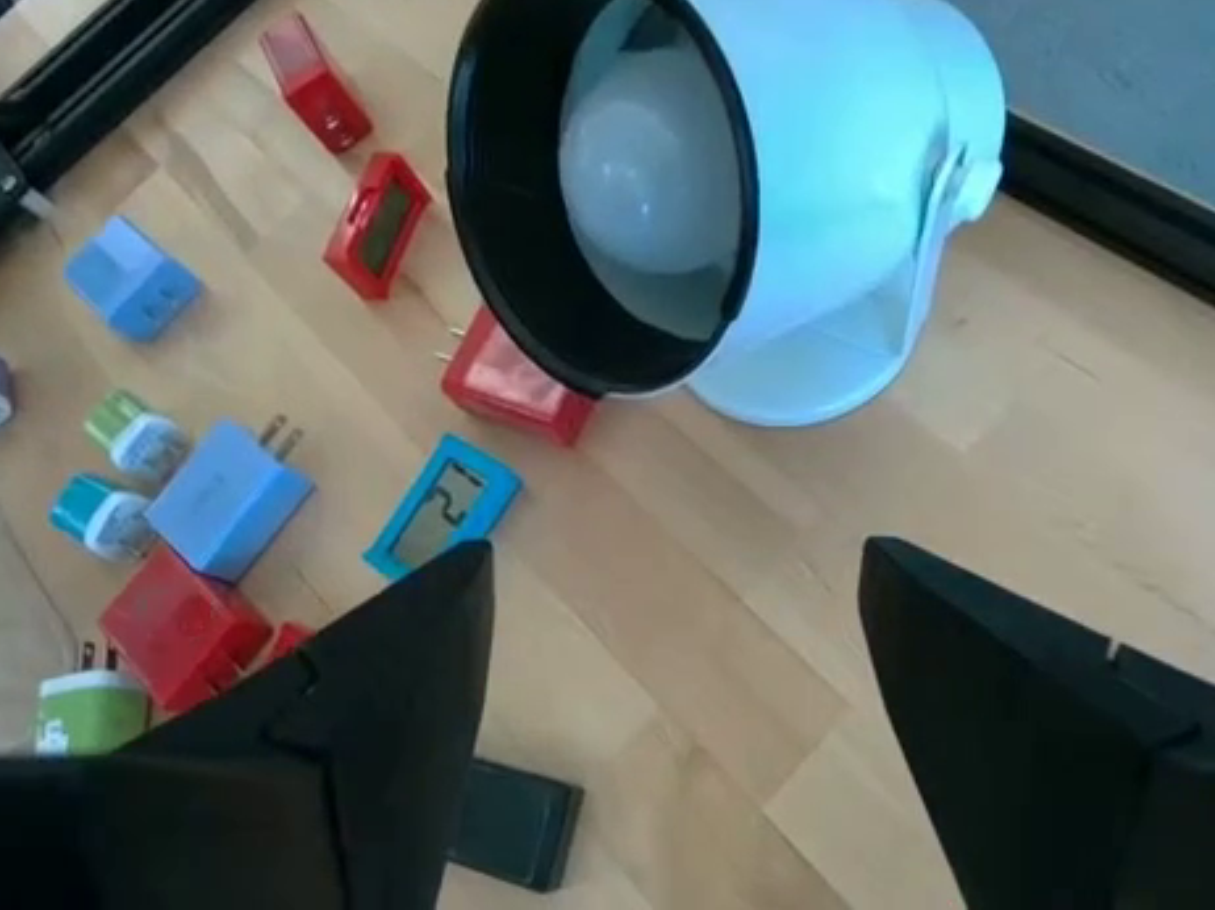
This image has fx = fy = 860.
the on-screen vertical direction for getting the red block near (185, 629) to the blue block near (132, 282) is up
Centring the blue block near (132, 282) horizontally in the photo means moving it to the right.
